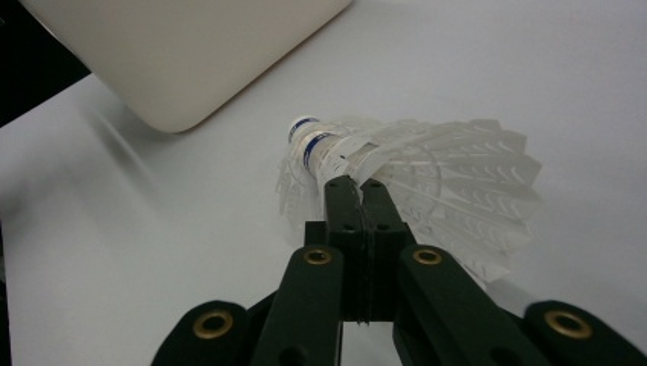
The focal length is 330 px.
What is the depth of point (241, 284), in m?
0.169
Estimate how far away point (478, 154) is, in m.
0.117
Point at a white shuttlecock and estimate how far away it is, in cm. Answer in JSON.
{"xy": [455, 168], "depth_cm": 12.1}
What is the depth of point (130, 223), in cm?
22.6
